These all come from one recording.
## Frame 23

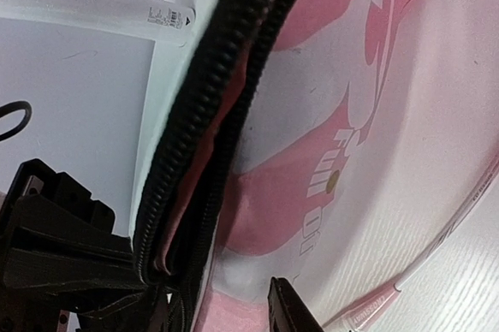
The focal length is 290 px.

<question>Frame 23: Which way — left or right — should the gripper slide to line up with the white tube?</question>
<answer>left</answer>
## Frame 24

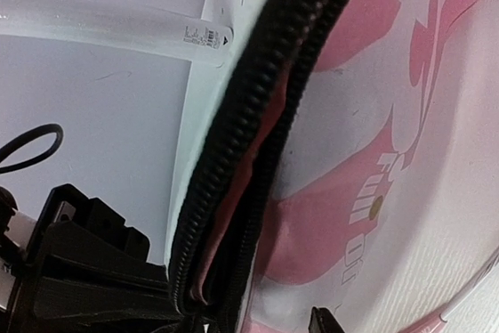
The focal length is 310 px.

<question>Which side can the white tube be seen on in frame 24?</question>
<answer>left</answer>
